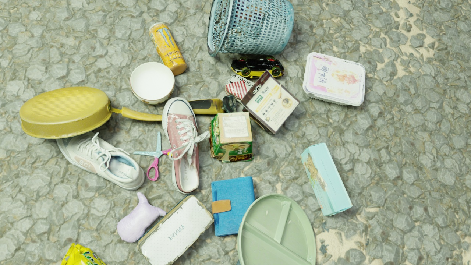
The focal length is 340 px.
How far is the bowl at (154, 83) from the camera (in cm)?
88.9
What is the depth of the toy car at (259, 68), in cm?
95.4
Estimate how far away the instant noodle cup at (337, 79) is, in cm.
96.4
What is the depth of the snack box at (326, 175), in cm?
85.2
